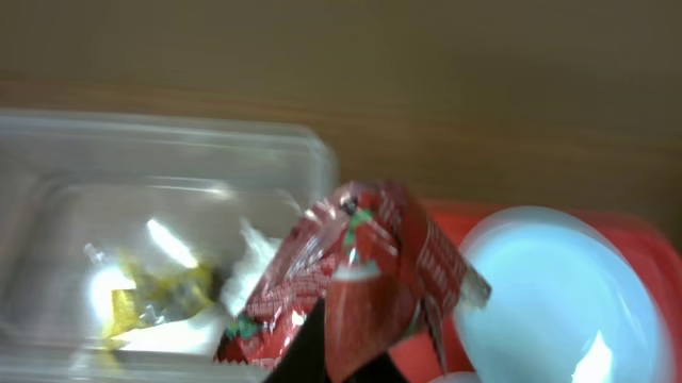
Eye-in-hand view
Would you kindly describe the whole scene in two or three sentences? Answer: A crumpled, shiny red wrapper with some green and white markings is close to the camera, in front of the dark tips of what looks like a gripper. To the left is a clear plastic container with crumpled yellow and whitish items in it, and to the right a round, pale blue object rests on something red. The background is a plain brown surface, and much of the picture is blurry.
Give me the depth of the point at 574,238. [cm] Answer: Looks like 34.8 centimetres.
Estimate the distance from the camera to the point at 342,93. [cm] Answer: 39.1 centimetres, roughly.
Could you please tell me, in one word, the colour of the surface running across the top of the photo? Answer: Brown
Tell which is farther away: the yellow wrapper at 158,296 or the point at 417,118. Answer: Probably the point at 417,118.
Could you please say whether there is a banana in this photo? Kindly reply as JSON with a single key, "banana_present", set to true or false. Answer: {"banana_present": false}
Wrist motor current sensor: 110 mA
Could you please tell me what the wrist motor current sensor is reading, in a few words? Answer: It reads 110 mA.
